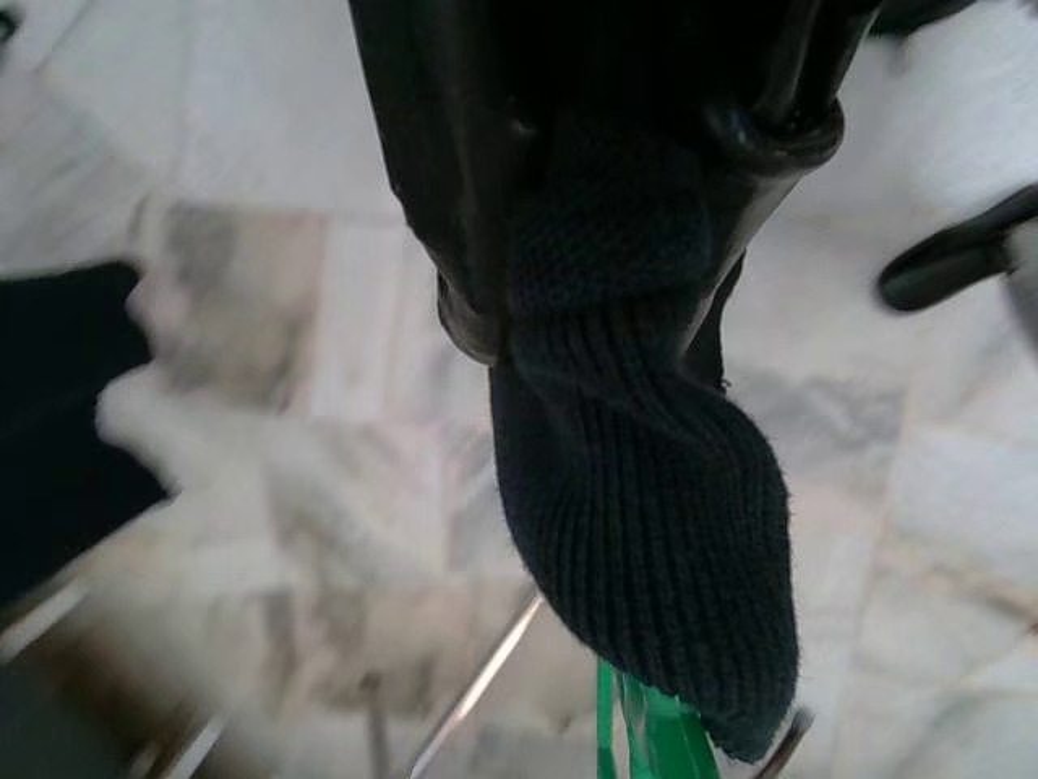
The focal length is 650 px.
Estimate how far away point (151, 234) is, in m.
0.91
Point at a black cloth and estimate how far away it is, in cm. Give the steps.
Location: (70, 487)
Edges: (82, 270), (82, 550)
Size in the image = 550 - 270 = 280 px
True size: about 35.6 cm
Depth = focal length * true size / size in the image = 650 * 35.6 / 280 = 82.6 cm
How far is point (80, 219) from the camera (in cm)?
92.6
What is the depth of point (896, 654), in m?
0.93
